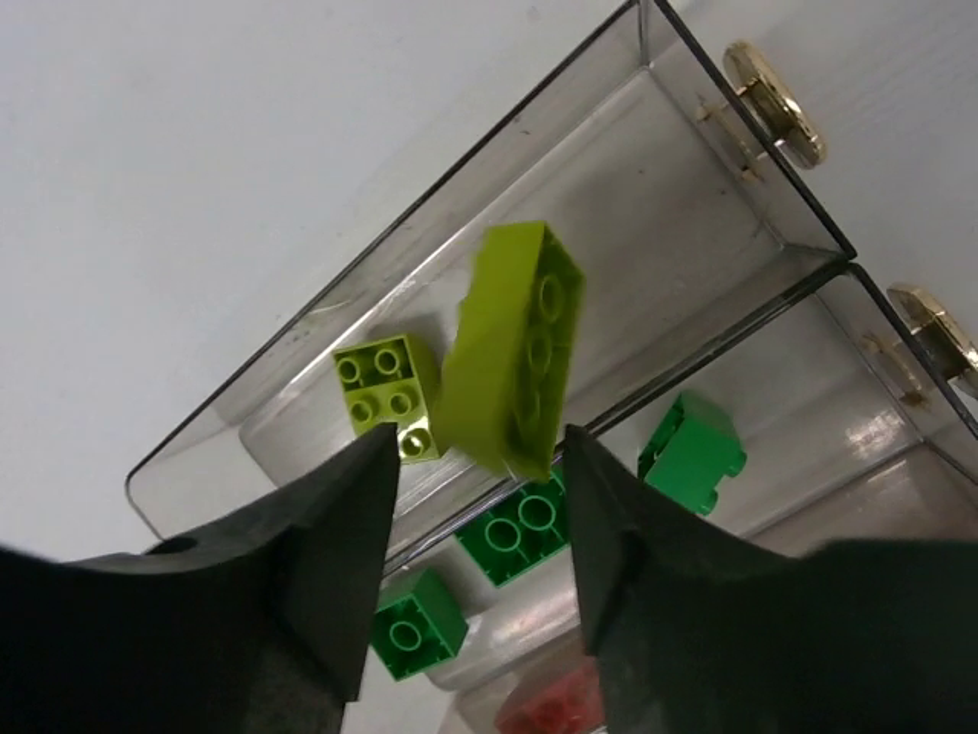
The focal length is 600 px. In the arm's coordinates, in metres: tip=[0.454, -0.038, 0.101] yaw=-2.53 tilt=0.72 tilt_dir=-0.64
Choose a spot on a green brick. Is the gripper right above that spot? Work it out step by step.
Green brick: at (419, 623)
Going straight down, the gripper lands at: (545, 374)
Gap right in the picture ~ -0.044 m
Gap up in the picture ~ -0.099 m
Picture right, in the arm's axes = (cos(yaw), sin(yaw)) = (cos(-2.53), sin(-2.53)) = (-0.819, -0.574)
Picture up, in the arm's axes = (-sin(yaw), cos(yaw)) = (0.574, -0.819)
Move = gap right * picture right + gap up * picture up = -0.044 * (-0.819, -0.574) + (-0.099) * (0.574, -0.819) = (-0.021, 0.106) m
New position = tip + move = (0.454, -0.038) + (-0.021, 0.106) = (0.433, 0.068) m
Distance to move = sqrt((-0.021)**2 + 0.106**2) = 0.108 m
Lined up (within 0.02 m)? 0.108 >= 0.02, so no
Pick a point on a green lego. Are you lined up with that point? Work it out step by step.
Green lego: at (694, 450)
Going straight down, the gripper lands at: (545, 374)
Gap right in the picture ~ 0.053 m
Gap up in the picture ~ -0.014 m
Picture right, in the arm's axes = (cos(yaw), sin(yaw)) = (cos(-2.53), sin(-2.53)) = (-0.819, -0.574)
Picture up, in the arm's axes = (-sin(yaw), cos(yaw)) = (0.574, -0.819)
Move = gap right * picture right + gap up * picture up = 0.053 * (-0.819, -0.574) + (-0.014) * (0.574, -0.819) = (-0.051, -0.019) m
New position = tip + move = (0.454, -0.038) + (-0.051, -0.019) = (0.403, -0.057) m
Distance to move = sqrt((-0.051)**2 + (-0.019)**2) = 0.054 m
Lined up (within 0.02 m)? 0.054 >= 0.02, so no
